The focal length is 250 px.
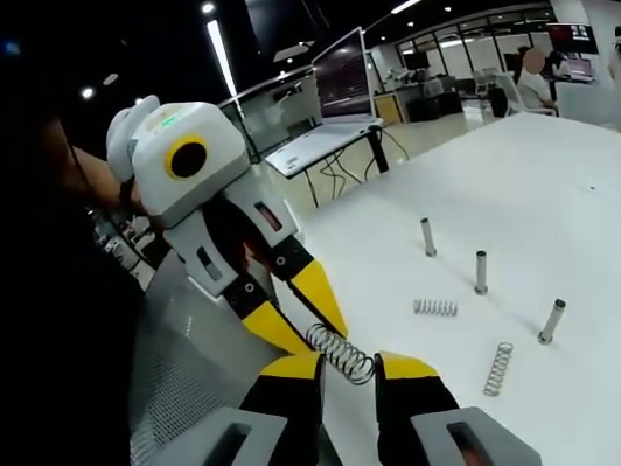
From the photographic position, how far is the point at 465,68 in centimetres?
378.5

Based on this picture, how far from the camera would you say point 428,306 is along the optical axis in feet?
0.82

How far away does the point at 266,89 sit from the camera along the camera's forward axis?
542.1 centimetres

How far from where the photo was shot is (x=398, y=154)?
305.1cm

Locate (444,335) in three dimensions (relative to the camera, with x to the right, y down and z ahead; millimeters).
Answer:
(136, 106, 213)

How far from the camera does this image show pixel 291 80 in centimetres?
534.6

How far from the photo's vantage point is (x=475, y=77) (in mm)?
3629

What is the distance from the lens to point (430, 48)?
4030 millimetres

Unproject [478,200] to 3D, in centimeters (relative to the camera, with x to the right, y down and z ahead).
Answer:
(29.7, -6.4, 36.8)

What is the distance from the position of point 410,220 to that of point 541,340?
0.30m

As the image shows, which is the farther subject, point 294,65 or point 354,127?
point 294,65

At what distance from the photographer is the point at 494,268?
9.60 inches

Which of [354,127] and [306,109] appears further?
[306,109]

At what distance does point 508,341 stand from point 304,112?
248.29 inches

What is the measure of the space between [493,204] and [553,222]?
0.12 meters

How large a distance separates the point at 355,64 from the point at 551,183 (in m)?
0.51

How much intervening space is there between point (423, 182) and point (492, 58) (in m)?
5.91

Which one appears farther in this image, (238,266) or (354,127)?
(354,127)

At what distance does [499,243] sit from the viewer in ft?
0.88

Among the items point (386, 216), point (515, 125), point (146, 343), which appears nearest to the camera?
point (146, 343)

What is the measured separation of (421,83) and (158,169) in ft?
18.21

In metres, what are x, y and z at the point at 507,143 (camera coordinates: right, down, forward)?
(0.551, -0.274, 0.511)

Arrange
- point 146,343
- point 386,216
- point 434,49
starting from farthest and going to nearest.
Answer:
point 434,49 > point 386,216 > point 146,343
